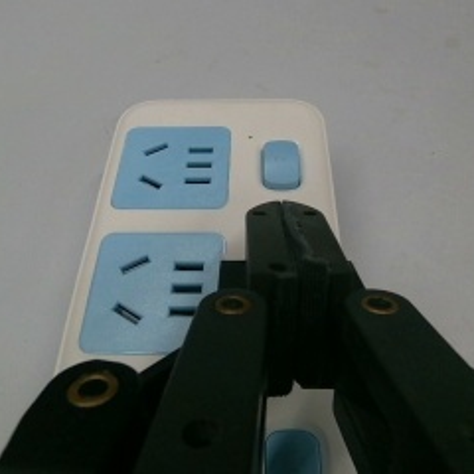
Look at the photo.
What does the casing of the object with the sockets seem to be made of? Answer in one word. Plastic
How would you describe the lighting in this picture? The lighting is dim and fairly even, with no harsh shadows.
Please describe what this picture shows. A black robotic gripper with its jaws closed is held over a white power strip with blue socket panels and blue buttons, lying on a plain grey surface.
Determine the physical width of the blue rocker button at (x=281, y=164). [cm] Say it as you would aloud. One centimetre
